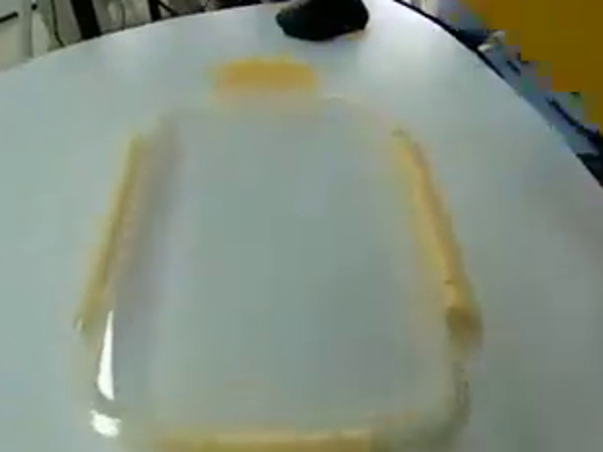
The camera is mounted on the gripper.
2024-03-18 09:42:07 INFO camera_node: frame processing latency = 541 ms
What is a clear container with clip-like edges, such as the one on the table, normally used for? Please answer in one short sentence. It is normally used for storing items such as food.
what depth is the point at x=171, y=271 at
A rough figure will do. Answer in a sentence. From the look of it, the point at x=171, y=271 is 0.17 meters from the camera.
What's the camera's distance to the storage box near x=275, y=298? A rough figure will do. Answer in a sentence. Relative to the camera, the storage box near x=275, y=298 sits at a depth of 0.16 meters.
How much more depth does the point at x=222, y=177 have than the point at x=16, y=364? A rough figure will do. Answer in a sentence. With the point at x=16, y=364 set to zero depth, the point at x=222, y=177 sits at 0.07 meters.
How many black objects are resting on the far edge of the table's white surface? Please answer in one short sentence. There is one black object resting there.
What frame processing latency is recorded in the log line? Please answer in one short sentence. The recorded frame processing latency is 541 ms.
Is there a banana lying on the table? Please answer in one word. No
